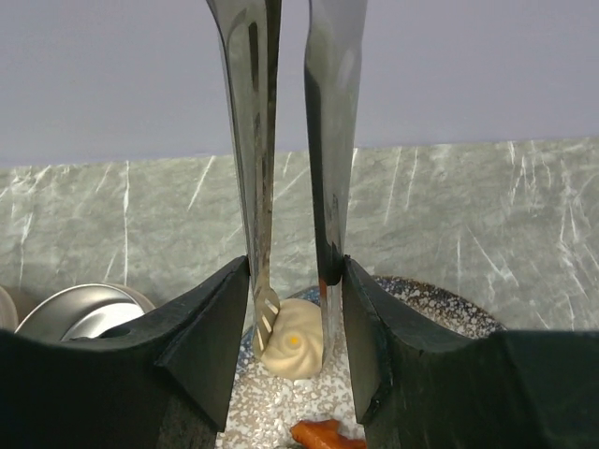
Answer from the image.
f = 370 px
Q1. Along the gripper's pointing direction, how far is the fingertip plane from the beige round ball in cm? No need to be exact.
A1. Around 2 cm forward.

